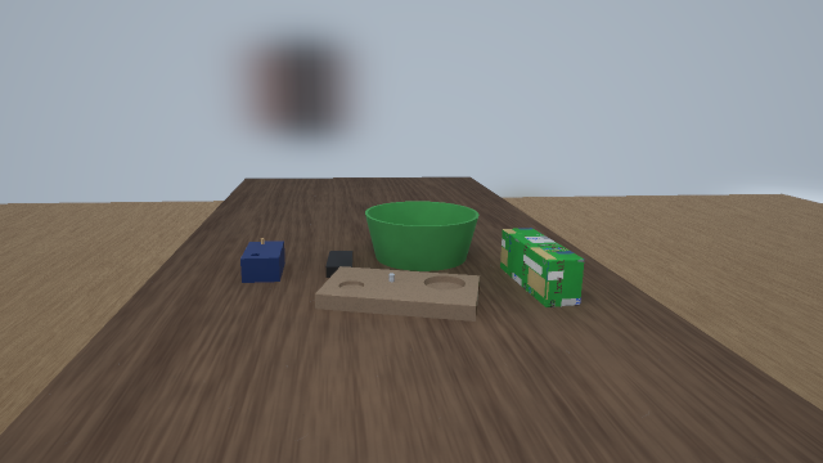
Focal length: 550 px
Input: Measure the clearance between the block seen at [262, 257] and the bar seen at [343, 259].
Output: 2.0 inches
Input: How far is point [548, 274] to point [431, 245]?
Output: 6.0 inches
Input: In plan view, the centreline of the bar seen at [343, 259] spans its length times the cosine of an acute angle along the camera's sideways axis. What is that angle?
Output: 86 deg
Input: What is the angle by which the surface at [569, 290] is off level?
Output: 90 deg
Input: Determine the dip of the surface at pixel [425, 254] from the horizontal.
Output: 77 deg
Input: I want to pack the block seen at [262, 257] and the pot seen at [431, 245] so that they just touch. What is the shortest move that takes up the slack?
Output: 4.1 inches
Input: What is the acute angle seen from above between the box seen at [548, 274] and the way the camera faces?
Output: 12 deg
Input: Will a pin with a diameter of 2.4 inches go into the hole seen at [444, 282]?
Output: no
